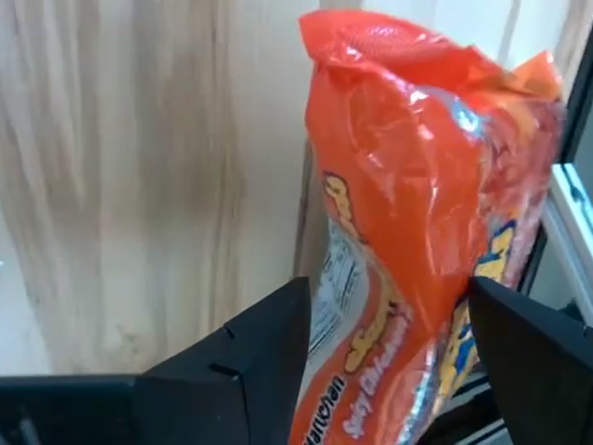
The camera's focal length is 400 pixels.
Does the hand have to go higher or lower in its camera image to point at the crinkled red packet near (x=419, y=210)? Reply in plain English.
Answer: Should be up.
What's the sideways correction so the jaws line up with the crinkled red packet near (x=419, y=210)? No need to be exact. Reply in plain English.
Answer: Looks like 3 millimetres to the right.
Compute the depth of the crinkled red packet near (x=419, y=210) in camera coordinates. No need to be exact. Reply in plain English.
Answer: Looks like 81 millimetres.
